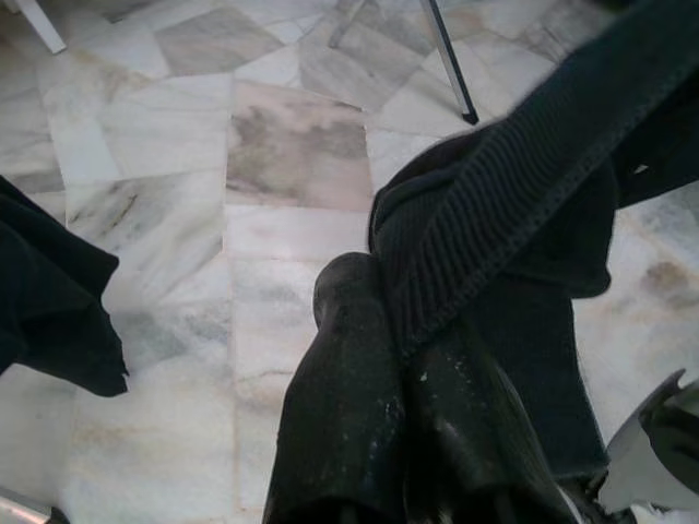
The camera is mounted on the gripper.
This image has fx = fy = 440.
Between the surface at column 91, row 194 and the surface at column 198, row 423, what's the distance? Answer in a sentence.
The distance from the surface at column 91, row 194 to the surface at column 198, row 423 is 0.560 m.
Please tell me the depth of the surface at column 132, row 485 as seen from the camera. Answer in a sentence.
The distance from the camera to the surface at column 132, row 485 is 0.687 m.
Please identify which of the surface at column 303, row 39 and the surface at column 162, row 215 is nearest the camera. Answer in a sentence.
In the depth comparison of the surface at column 303, row 39 and the surface at column 162, row 215, the closer one is the surface at column 162, row 215.
